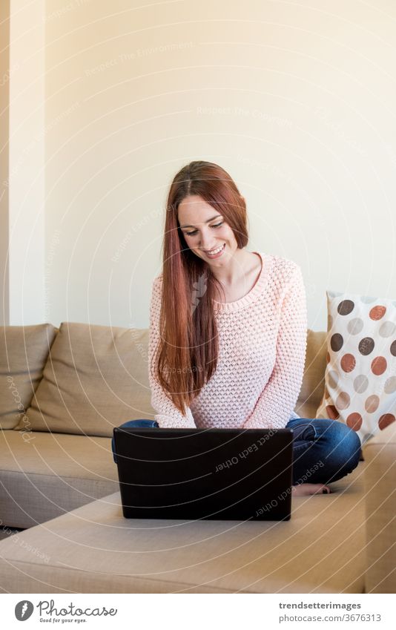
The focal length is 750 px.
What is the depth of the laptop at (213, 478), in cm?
148.0
